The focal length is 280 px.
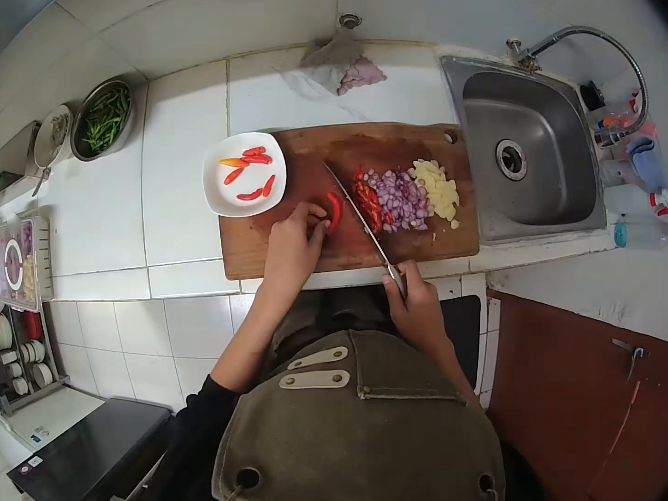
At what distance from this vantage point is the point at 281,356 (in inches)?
15.45

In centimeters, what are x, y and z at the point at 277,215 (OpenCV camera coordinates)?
(-8.4, -5.2, 41.5)

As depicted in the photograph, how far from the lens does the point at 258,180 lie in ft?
1.30

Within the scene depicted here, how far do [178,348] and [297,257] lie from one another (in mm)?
1371

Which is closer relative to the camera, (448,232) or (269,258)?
(269,258)

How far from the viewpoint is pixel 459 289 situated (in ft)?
4.53

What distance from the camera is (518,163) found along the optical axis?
613 millimetres

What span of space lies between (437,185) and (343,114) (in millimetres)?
197

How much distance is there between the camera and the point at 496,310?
1.39 metres

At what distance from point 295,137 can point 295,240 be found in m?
0.18

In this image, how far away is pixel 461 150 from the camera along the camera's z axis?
0.43 metres

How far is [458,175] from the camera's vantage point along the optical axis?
0.43 metres

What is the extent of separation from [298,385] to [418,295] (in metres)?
0.19

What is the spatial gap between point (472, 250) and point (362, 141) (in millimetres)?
248

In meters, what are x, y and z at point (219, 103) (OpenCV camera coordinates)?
(-0.201, -0.271, 0.435)

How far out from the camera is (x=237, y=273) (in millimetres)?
415

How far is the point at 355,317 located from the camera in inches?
16.33

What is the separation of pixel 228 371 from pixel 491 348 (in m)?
1.58

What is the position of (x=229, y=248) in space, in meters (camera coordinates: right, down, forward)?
(-0.159, -0.004, 0.412)
